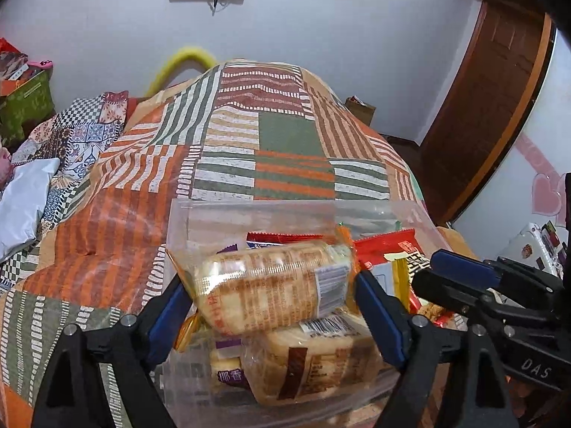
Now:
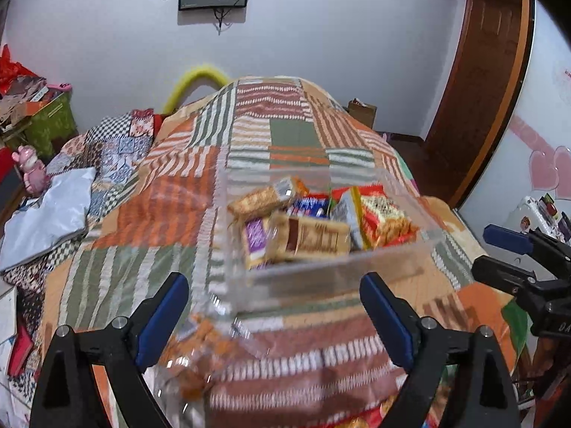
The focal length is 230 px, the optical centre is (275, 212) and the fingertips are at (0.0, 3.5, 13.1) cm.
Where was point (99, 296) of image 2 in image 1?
[33, 361]
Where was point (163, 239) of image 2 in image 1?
[99, 295]
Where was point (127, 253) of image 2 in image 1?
[56, 308]
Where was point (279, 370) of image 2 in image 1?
out of view
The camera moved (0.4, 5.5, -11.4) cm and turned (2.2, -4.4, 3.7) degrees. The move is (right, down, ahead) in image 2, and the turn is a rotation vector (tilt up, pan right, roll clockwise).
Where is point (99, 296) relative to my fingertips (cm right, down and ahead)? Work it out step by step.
In image 1: (33, 361)
Lens distortion: too large to triangulate
Estimated depth ~ 20.4 cm
Right of the camera ~ -21.4 cm
Down from the camera ~ 10.2 cm
From the fingertips = (right, down, depth) - fingertips = (-21.4, 10.2, 20.4) - (0.0, 3.5, 13.1) = (-21.4, 6.7, 7.3) cm
Is that point where the fingertips would close? no
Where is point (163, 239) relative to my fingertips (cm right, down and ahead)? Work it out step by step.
In image 1: (99, 295)
Lens distortion: too large to triangulate
Estimated depth ~ 27.4 cm
Right of the camera ~ -14.6 cm
Down from the camera ~ 3.6 cm
From the fingertips = (right, down, depth) - fingertips = (-14.6, 3.6, 27.4) - (0.0, 3.5, 13.1) = (-14.6, 0.1, 14.3) cm
Is that point where the fingertips would close? no
